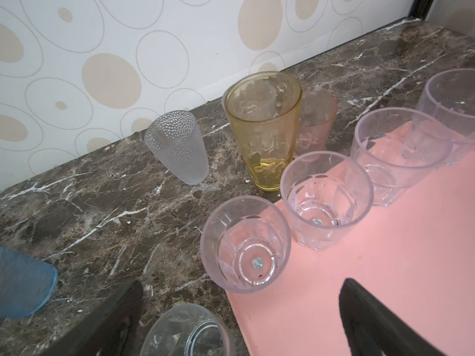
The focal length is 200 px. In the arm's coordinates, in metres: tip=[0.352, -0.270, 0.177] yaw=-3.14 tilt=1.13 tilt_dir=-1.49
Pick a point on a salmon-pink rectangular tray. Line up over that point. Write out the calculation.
Salmon-pink rectangular tray: pixel (435, 252)
Where the gripper would land: (263, 322)
Offset right in the picture ≈ 0.196 m
Offset up in the picture ≈ 0.055 m
Picture right, in the arm's axes = (cos(yaw), sin(yaw)) = (cos(-3.14), sin(-3.14)) = (-1.000, -0.002)
Picture up, in the arm's axes = (-sin(yaw), cos(yaw)) = (0.002, -1.000)
Move = offset right · picture right + offset up · picture up = 0.196 · (-1.000, -0.002) + 0.055 · (0.002, -1.000) = (-0.196, -0.055) m
Target = tip + move = (0.352, -0.270) + (-0.196, -0.055) = (0.156, -0.325) m
Length of the move = √((-0.196)² + (-0.055)²) = 0.204 m
Already lined up (within 0.02 m)? 0.204 ≥ 0.02, so no
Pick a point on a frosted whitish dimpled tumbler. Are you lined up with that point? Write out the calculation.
Frosted whitish dimpled tumbler: pixel (175, 135)
Where the gripper would land: (263, 322)
Offset right in the picture ≈ -0.112 m
Offset up in the picture ≈ 0.223 m
Picture right, in the arm's axes = (cos(yaw), sin(yaw)) = (cos(-3.14), sin(-3.14)) = (-1.000, -0.002)
Picture up, in the arm's axes = (-sin(yaw), cos(yaw)) = (0.002, -1.000)
Move = offset right · picture right + offset up · picture up = -0.112 · (-1.000, -0.002) + 0.223 · (0.002, -1.000) = (0.112, -0.223) m
Target = tip + move = (0.352, -0.270) + (0.112, -0.223) = (0.464, -0.493) m
Length of the move = √(0.112² + (-0.223)²) = 0.250 m
Lined up (within 0.02 m)? 0.250 ≥ 0.02, so no
